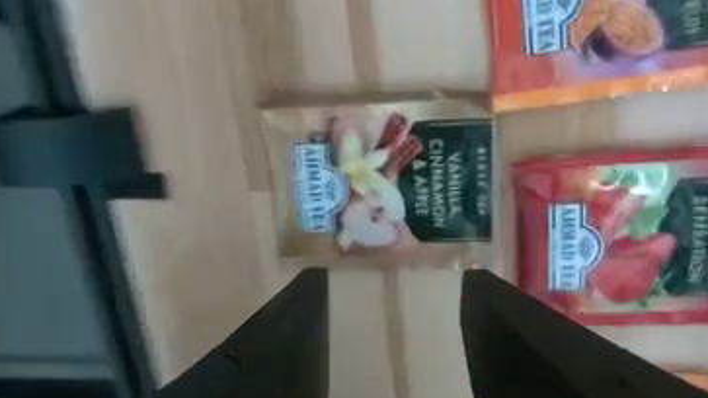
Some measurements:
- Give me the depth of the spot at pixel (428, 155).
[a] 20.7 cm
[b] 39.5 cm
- [a]
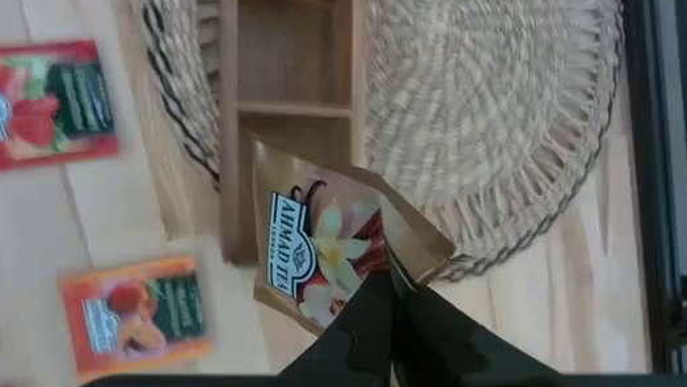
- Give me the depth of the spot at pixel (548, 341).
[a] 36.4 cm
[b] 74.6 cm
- [a]
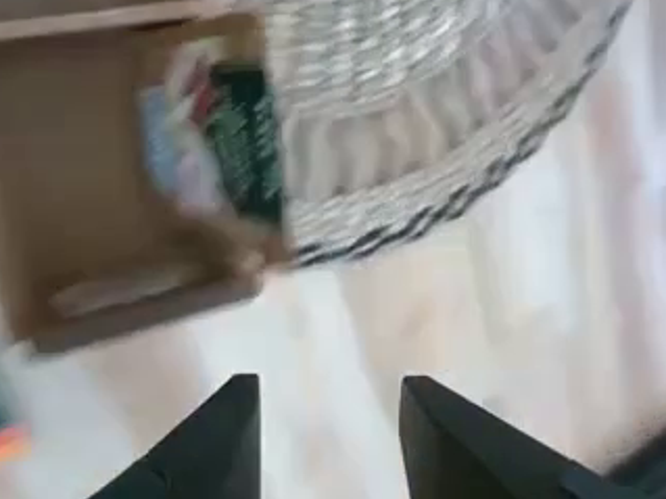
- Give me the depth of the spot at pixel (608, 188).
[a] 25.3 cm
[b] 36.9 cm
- [b]
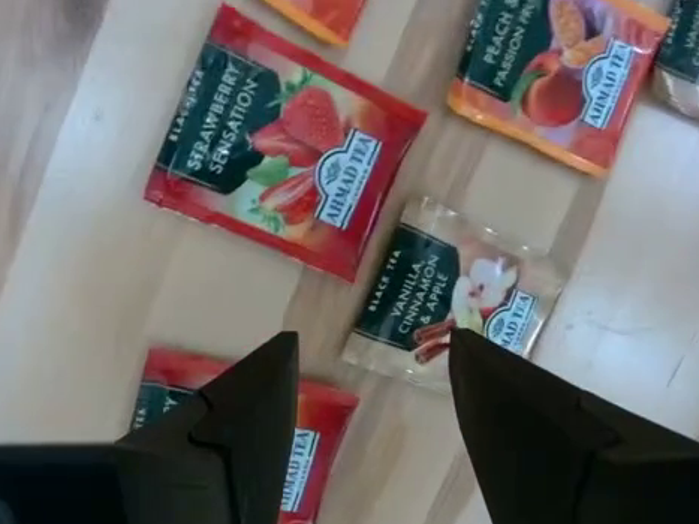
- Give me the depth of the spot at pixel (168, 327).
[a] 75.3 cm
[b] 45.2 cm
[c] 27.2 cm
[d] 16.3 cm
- [d]
